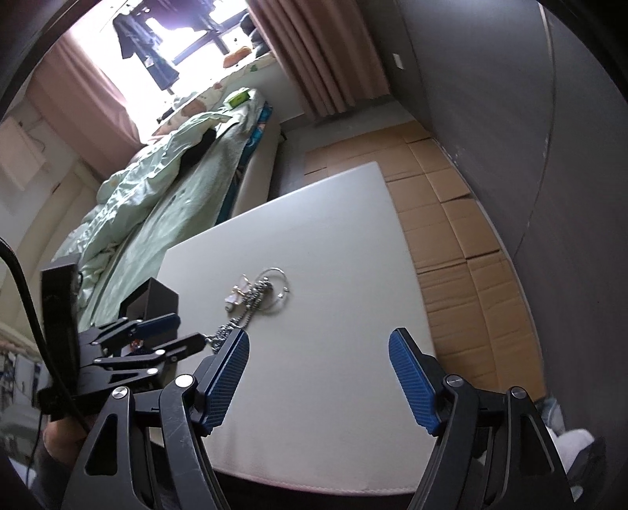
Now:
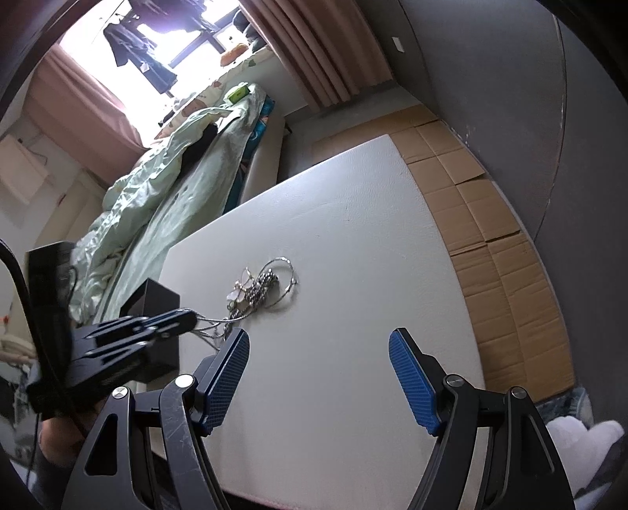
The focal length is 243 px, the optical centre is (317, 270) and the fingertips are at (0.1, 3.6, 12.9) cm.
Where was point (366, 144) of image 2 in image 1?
[355, 171]
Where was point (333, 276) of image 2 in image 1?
[321, 287]
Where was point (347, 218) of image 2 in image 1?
[337, 236]
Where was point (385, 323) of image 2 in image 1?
[372, 330]
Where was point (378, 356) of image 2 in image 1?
[366, 358]
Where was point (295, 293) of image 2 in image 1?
[287, 299]
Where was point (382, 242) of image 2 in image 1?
[365, 261]
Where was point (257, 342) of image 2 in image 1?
[254, 343]
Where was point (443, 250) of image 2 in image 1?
[412, 270]
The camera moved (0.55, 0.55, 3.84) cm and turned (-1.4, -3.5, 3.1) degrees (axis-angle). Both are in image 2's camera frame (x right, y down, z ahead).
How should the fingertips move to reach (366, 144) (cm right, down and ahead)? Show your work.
Same point in image 1: (355, 171)
Lens distortion: too large to triangulate
Depth ≈ 25.9 cm
Right of the camera ≈ 5.9 cm
Down from the camera ≈ -15.1 cm
From the fingertips = (right, down, depth) - fingertips = (5.9, -15.1, 25.9) - (0.1, 3.6, 12.9) = (5.8, -18.7, 13.0) cm
Would the fingertips close on that exact spot? no
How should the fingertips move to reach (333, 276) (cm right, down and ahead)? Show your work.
Same point in image 1: (321, 287)
Lens distortion: small
Corrected for the turn = (321, 287) rotated by (1.4, 3.5, -3.1) degrees = (337, 280)
Shift in x = 337 - 333 = 4 px, too small to triangulate
Depth ≈ 19.7 cm
Right of the camera = (x - centre x) · depth / focal length = (333 - 317) · 19.7 / 243 = 1.3 cm
Down from the camera = (y - centre y) · depth / focal length = (276 - 270) · 19.7 / 243 = 0.5 cm
From the fingertips = (right, down, depth) - fingertips = (1.3, 0.5, 19.7) - (0.1, 3.6, 12.9) = (1.2, -3.1, 6.8) cm
Would the fingertips close on that exact spot? no
